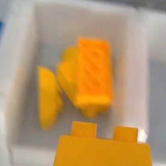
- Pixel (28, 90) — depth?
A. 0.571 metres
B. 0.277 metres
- B
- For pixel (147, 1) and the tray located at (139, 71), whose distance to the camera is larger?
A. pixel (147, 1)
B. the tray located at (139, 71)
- A
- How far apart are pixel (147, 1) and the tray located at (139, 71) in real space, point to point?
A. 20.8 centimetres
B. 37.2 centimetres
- A
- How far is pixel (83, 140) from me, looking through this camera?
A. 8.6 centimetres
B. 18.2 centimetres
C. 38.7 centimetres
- A
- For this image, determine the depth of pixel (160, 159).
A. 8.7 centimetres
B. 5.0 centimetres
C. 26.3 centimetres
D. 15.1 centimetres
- C
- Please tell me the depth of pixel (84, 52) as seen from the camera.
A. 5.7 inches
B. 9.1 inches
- B
